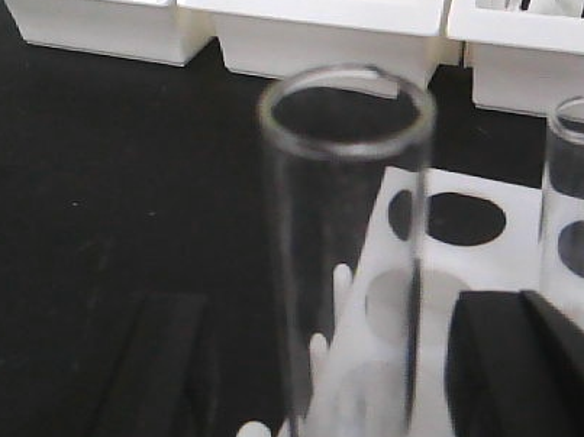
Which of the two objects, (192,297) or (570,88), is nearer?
(192,297)

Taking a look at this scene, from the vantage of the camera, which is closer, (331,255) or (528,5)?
(331,255)

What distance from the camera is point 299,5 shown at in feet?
1.274

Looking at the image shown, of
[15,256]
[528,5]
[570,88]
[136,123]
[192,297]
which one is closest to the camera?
[192,297]

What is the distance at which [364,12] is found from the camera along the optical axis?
37.4cm

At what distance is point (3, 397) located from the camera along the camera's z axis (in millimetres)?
277

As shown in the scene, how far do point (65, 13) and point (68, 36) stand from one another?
0.021 meters

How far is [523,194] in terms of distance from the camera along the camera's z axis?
0.190 m

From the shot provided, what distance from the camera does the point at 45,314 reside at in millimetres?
308

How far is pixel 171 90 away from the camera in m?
0.447

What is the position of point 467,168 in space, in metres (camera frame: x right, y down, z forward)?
(0.089, -0.025, 0.358)

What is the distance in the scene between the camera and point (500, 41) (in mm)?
346

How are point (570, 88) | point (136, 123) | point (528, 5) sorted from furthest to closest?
point (528, 5)
point (136, 123)
point (570, 88)

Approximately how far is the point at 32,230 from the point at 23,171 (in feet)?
0.176

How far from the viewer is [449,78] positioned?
1.404 feet

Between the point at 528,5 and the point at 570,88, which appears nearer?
the point at 570,88

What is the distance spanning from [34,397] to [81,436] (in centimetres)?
20.9

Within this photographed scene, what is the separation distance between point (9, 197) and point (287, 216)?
12.50 inches

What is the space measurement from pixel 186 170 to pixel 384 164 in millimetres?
309

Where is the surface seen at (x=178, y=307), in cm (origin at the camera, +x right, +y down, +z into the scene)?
(-1.6, 1.3, 10.8)

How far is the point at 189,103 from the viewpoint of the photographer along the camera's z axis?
1.420 feet

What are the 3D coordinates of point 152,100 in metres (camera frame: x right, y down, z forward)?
(-0.085, -0.072, 0.439)

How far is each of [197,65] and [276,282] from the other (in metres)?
0.217
